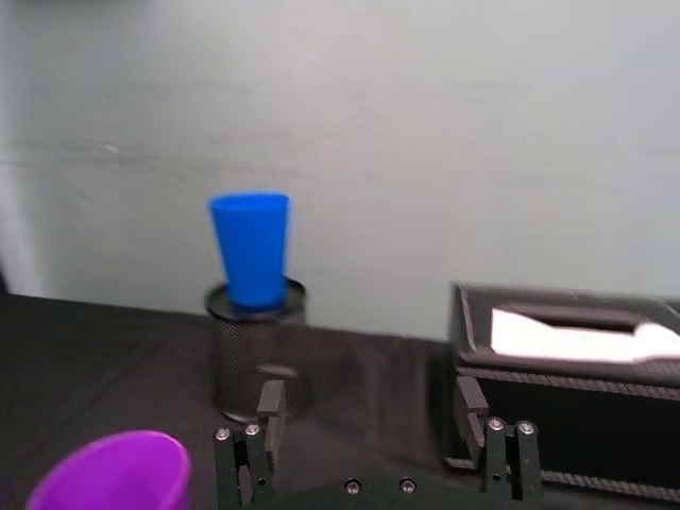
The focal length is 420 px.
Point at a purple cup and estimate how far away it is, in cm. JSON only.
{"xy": [138, 470], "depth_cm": 22.4}
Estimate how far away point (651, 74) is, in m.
0.601
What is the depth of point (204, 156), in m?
0.777
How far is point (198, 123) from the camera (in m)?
0.759
